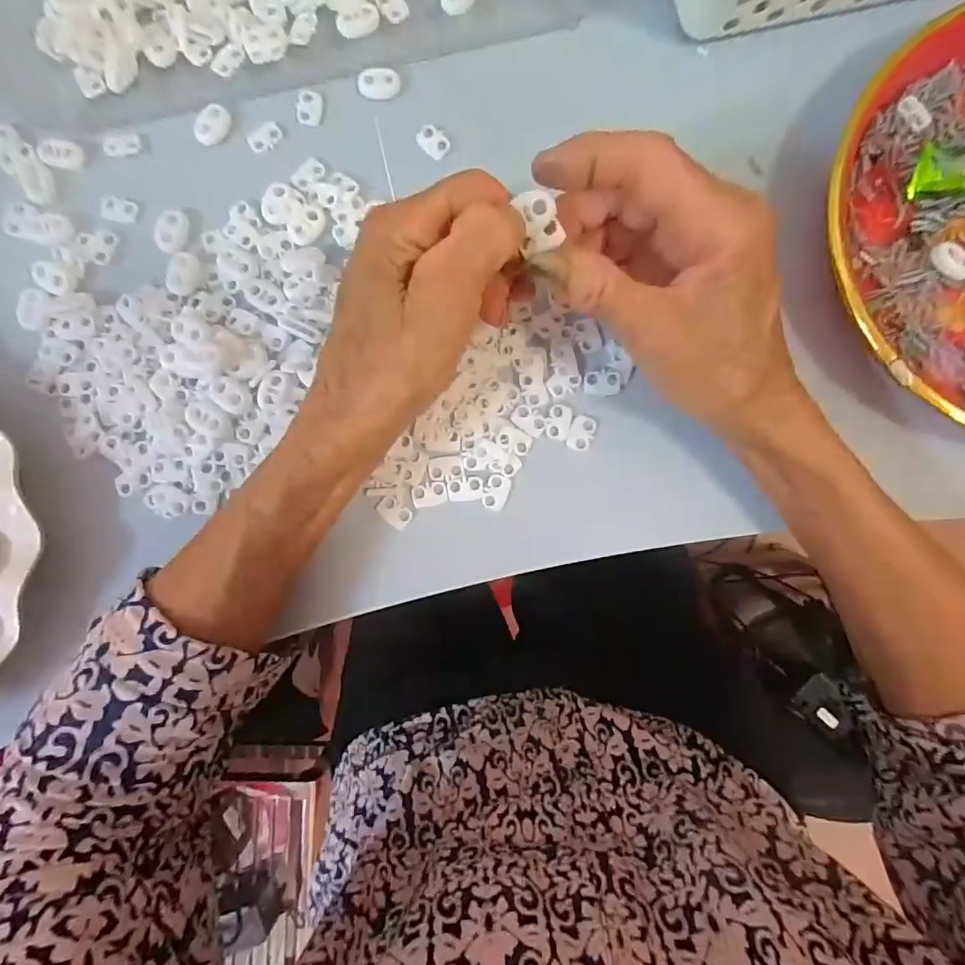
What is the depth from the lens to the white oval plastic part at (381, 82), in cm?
27.3
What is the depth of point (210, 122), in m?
0.267
